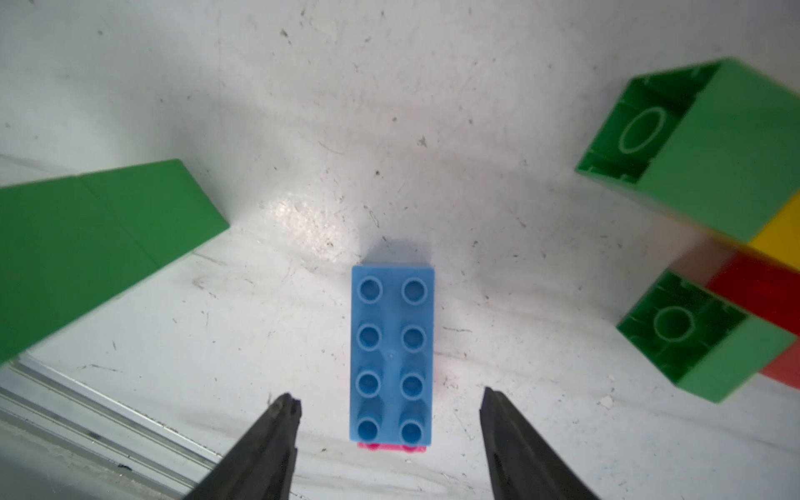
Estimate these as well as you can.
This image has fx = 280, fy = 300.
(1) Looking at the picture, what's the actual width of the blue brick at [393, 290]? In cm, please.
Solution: Approximately 3.1cm.
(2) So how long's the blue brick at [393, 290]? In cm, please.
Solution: Approximately 6.5cm.
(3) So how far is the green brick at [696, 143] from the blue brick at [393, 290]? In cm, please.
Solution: Approximately 9.3cm.
